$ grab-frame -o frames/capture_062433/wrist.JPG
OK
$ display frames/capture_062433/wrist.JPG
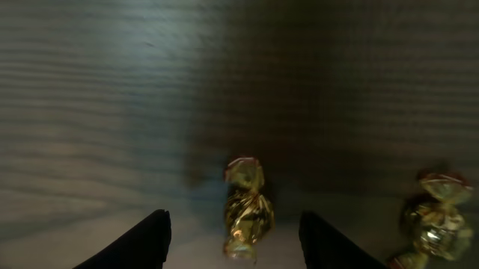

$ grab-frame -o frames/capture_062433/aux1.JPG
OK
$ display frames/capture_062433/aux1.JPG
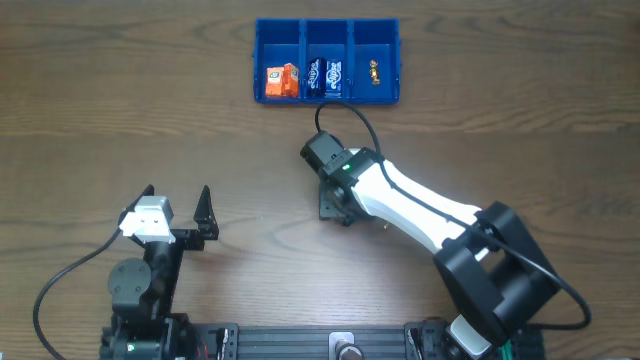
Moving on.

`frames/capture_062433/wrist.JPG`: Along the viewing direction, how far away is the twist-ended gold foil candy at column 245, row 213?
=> 4.0in
